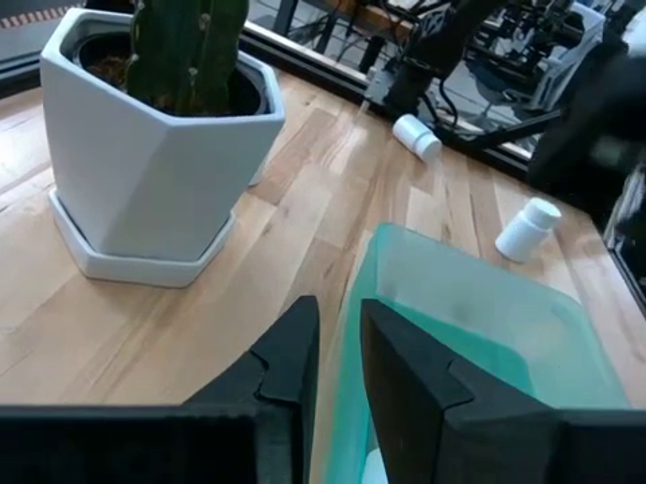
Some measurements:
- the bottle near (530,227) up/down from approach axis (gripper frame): down 9 cm
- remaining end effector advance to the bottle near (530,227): 36 cm
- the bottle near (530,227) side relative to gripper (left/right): right
